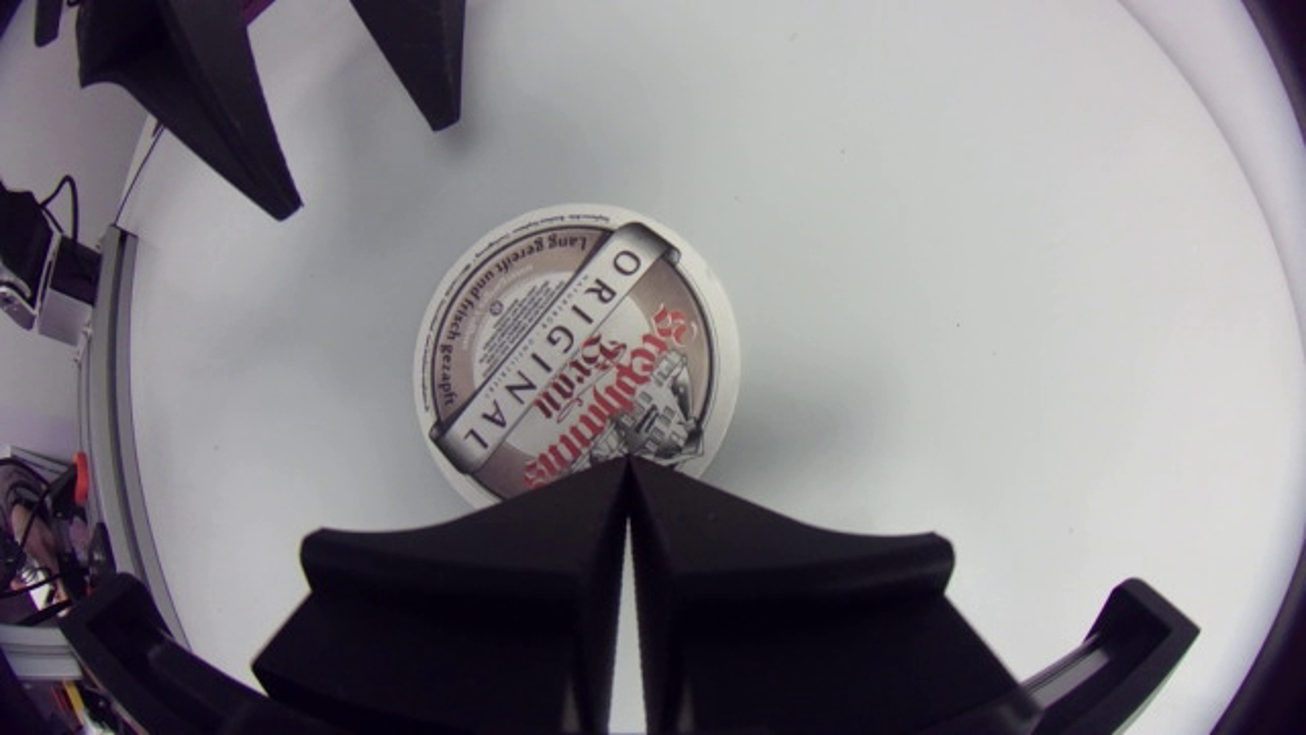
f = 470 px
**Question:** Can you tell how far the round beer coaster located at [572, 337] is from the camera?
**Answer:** 13.3 centimeters.

